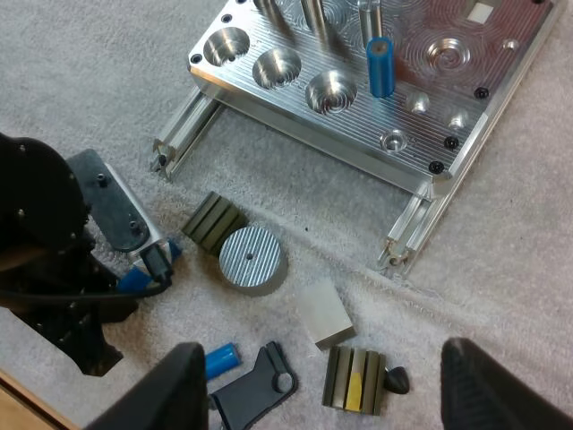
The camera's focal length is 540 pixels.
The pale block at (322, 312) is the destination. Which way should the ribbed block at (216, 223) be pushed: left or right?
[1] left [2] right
2
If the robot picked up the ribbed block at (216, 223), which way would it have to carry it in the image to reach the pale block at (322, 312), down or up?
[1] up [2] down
2
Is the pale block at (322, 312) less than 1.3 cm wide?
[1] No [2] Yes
1
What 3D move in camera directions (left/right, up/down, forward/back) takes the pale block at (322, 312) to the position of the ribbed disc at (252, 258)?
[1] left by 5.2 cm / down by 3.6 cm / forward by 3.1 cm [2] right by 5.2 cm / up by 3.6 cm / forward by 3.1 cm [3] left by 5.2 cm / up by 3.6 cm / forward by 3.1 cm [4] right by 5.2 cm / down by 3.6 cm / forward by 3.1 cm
3
